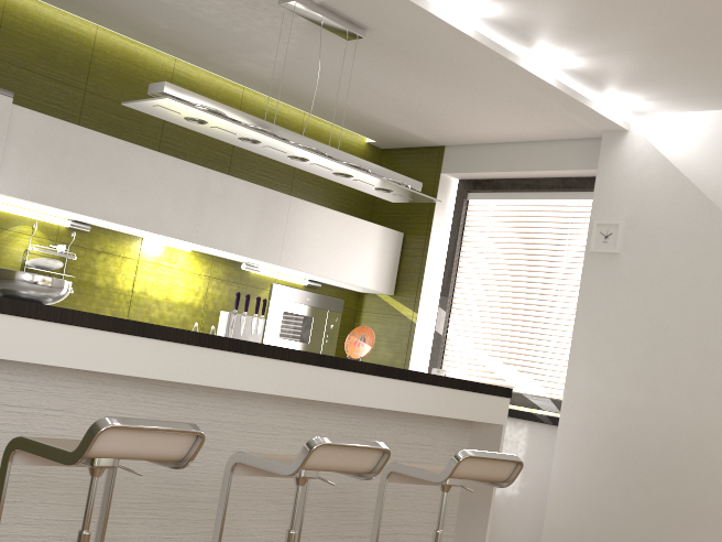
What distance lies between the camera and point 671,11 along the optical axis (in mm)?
4053

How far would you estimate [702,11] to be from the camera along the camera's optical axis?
400 centimetres

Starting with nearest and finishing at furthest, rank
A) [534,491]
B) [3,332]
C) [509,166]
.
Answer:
[3,332], [534,491], [509,166]

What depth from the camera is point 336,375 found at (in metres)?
4.18

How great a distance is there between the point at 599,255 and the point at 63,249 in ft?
9.63

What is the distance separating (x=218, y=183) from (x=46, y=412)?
2.33 m

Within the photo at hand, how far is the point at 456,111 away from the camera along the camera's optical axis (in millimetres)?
5719

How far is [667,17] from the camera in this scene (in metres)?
4.11

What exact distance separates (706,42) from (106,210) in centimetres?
298

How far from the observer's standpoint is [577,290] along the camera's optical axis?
5.91 meters

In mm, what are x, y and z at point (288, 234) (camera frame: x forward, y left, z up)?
(5921, 438, 223)

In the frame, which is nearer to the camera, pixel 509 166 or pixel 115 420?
pixel 115 420

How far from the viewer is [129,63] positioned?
17.9 ft

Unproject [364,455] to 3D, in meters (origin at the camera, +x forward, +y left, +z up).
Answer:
(3.43, -0.01, -0.65)

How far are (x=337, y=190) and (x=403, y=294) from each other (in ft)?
2.76

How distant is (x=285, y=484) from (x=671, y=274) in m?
2.36

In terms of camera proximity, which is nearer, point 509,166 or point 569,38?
point 569,38

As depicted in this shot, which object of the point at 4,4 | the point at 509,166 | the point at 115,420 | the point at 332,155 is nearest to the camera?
the point at 115,420

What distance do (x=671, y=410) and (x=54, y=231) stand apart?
132 inches

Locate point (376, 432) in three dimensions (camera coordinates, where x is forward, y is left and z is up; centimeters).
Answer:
(469, -8, -78)

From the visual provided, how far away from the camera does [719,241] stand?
5045mm

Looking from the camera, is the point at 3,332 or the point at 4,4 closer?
the point at 3,332

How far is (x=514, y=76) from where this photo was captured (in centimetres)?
492
